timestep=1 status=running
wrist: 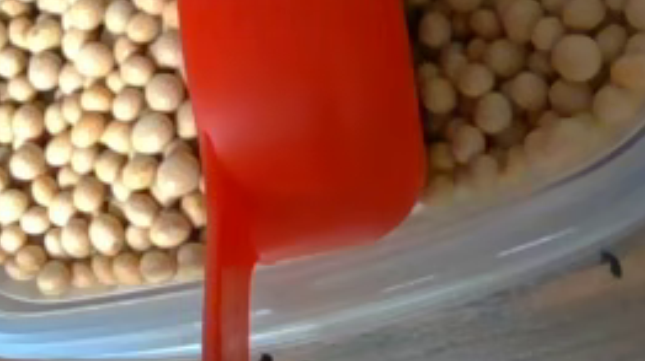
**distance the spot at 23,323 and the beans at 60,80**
A straight line from the spot at 23,323 to the beans at 60,80 would be 47 mm long.

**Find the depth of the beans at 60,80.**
Along the camera's viewing axis, the beans at 60,80 is 149 mm out.

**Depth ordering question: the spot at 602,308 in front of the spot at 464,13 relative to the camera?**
No.

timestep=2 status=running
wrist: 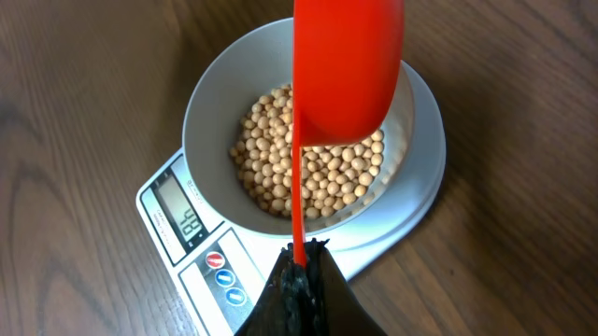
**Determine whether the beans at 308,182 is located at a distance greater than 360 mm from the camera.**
No.

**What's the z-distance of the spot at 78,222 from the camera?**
The distance between the lens and the spot at 78,222 is 272 mm.

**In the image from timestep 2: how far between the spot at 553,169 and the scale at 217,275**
A straight line from the spot at 553,169 to the scale at 217,275 would be 228 mm long.

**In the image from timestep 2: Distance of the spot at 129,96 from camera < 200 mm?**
No.

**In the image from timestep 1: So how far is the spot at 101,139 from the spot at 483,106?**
The real-world distance between the spot at 101,139 and the spot at 483,106 is approximately 69 mm.

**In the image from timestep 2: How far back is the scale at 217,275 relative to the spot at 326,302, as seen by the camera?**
Seen from the camera, the scale at 217,275 lies further off than the spot at 326,302 by about 144 mm.

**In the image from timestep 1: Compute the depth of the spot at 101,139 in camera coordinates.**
The distance between the lens and the spot at 101,139 is 146 mm.

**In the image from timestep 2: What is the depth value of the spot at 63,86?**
The camera sees the spot at 63,86 at a depth of 330 mm.

